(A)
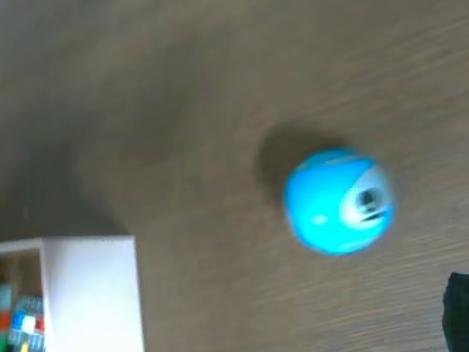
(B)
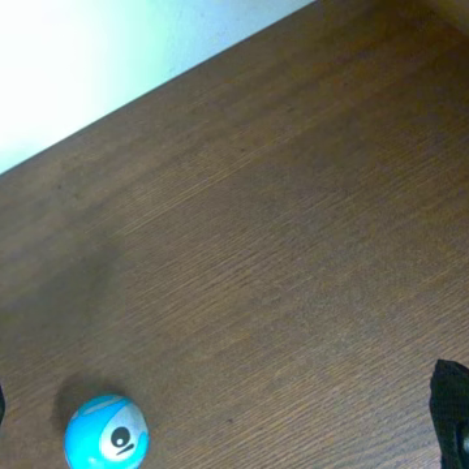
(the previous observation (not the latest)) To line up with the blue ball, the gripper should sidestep right.
